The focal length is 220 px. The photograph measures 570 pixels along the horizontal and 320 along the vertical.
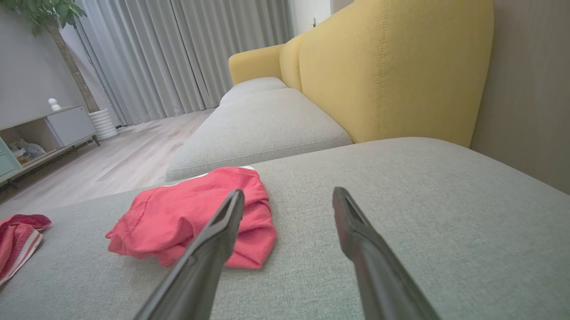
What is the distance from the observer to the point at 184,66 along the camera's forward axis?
3.169 metres

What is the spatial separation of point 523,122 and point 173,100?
150.17 inches

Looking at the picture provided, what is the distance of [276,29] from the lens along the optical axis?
10.130 ft

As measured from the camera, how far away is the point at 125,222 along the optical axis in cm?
23.5

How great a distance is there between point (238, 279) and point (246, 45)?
3603mm

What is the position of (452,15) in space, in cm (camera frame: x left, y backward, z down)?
(-35.3, -44.5, -34.4)

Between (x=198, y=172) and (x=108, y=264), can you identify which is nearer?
(x=108, y=264)

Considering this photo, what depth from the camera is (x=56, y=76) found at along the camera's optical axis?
2400 millimetres

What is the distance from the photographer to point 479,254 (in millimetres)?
189

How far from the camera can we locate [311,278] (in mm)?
193

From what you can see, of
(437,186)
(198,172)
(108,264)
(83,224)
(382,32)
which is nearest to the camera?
(108,264)

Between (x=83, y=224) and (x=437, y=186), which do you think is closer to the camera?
(x=437, y=186)

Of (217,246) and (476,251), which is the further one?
(476,251)

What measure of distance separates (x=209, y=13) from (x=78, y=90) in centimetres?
195.8

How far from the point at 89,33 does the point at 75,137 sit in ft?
5.642

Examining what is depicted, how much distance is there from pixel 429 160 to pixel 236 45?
348.3 cm

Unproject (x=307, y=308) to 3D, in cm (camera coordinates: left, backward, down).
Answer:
(-1.7, -17.3, 10.4)

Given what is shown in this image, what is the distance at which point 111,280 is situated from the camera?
0.728 feet

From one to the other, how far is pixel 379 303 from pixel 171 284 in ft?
0.191

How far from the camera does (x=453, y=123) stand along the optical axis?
22.05 inches

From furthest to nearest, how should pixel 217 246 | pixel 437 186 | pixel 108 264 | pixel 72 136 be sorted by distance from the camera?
pixel 72 136
pixel 437 186
pixel 108 264
pixel 217 246

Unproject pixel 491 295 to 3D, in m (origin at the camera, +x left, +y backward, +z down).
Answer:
(-0.157, -0.160, 0.090)

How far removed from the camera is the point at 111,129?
2.781 m
